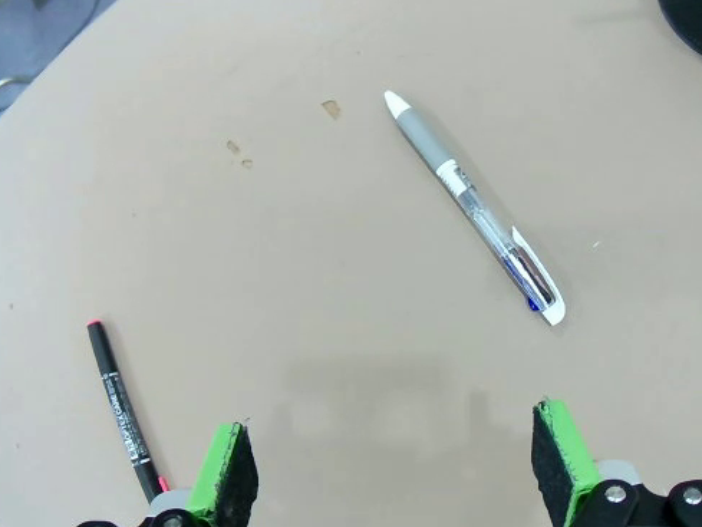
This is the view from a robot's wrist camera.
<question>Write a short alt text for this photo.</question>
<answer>A grey and white pen and a black pen with red ends lie on a beige surface in front of a green-tipped gripper.</answer>
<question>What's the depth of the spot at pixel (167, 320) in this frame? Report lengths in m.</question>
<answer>The depth is 0.273 meters.</answer>
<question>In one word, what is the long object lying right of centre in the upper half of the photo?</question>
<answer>Pen</answer>
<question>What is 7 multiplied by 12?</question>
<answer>7 multiplied by 12 is 84.</answer>
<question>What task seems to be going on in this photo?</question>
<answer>A gripper seems to be getting ready to pick up or move pens on a table.</answer>
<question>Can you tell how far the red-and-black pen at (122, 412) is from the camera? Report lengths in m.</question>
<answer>0.262 meters from the camera.</answer>
